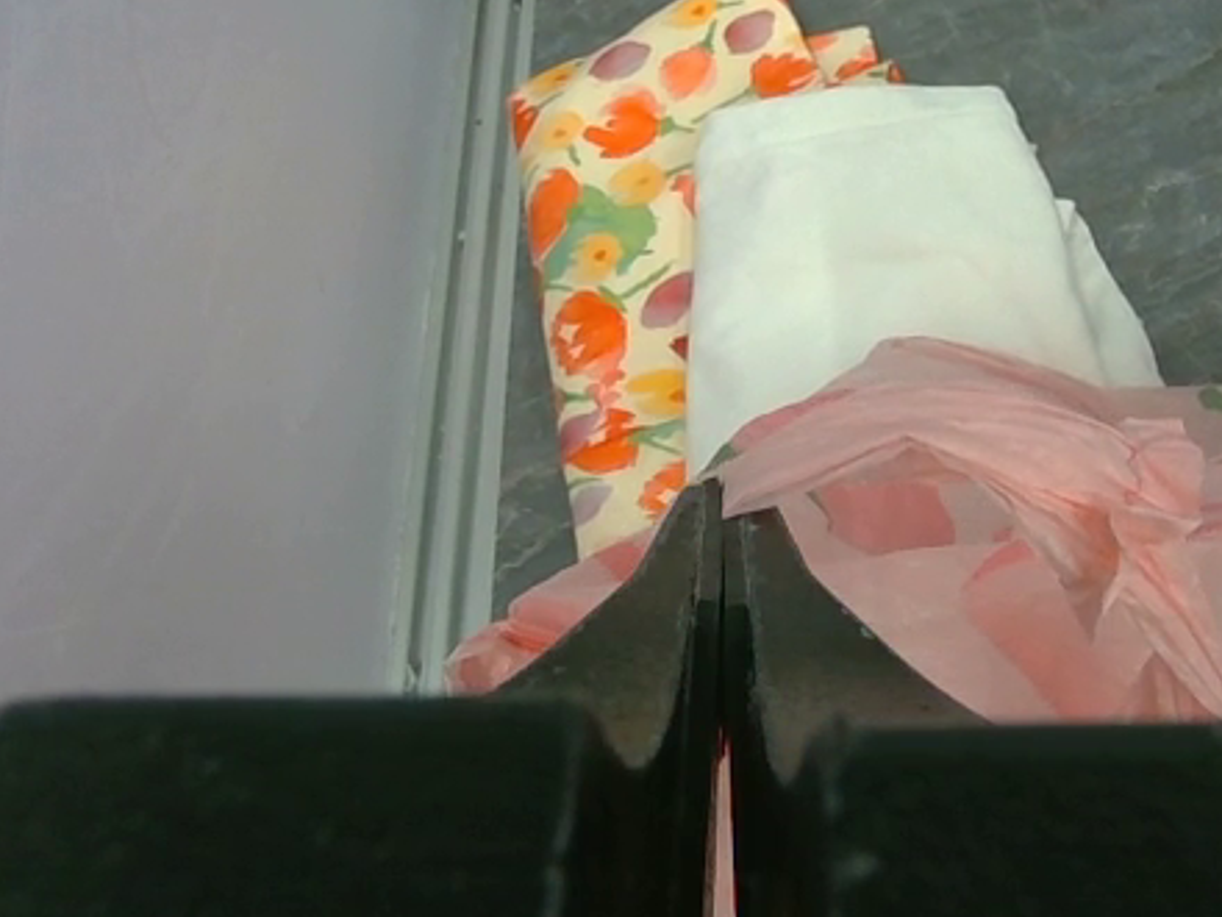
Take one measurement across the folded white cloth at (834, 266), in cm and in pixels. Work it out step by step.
Real span ~ 16.5 cm
Opposite edges: (692, 294), (1079, 219)
Span in pixels = sqrt((1079 - 692)**2 + (294 - 219)**2) = 394 px
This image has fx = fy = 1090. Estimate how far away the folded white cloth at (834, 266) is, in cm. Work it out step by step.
Depth = focal length * real span / span in pixels = 1090 * 16.5 / 394 = 45.6 cm
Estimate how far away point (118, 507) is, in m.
0.398
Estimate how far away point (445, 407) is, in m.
0.576
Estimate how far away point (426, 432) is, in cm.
57.6
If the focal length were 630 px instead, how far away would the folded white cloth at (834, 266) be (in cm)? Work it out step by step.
Depth = focal length * real span / span in pixels = 630 * 16.5 / 394 = 26.4 cm
